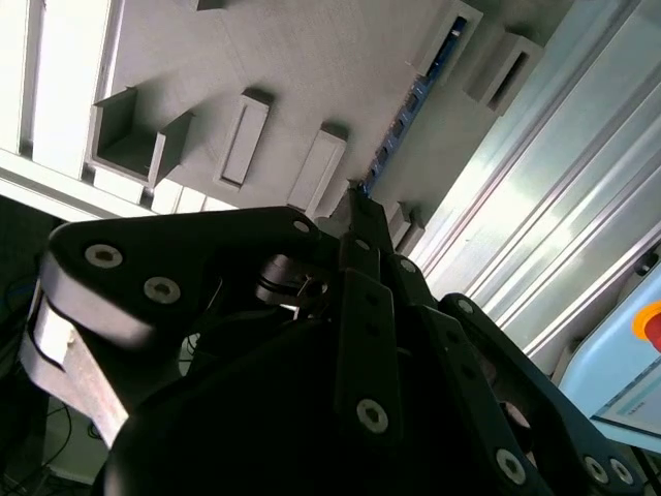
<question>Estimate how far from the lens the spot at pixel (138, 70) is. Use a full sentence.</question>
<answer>In this image, the depth of the spot at pixel (138, 70) is roughly 22.5 centimetres.</answer>
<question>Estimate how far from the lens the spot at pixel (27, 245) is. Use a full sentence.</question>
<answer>In this image, the depth of the spot at pixel (27, 245) is roughly 125.5 centimetres.</answer>
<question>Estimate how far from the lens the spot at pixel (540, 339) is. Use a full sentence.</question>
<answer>In this image, the depth of the spot at pixel (540, 339) is roughly 32.7 centimetres.</answer>
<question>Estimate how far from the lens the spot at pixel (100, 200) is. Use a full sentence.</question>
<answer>In this image, the depth of the spot at pixel (100, 200) is roughly 28.0 centimetres.</answer>
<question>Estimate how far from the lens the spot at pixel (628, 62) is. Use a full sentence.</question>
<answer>In this image, the depth of the spot at pixel (628, 62) is roughly 21.9 centimetres.</answer>
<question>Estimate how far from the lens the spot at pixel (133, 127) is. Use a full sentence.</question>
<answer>In this image, the depth of the spot at pixel (133, 127) is roughly 24.3 centimetres.</answer>
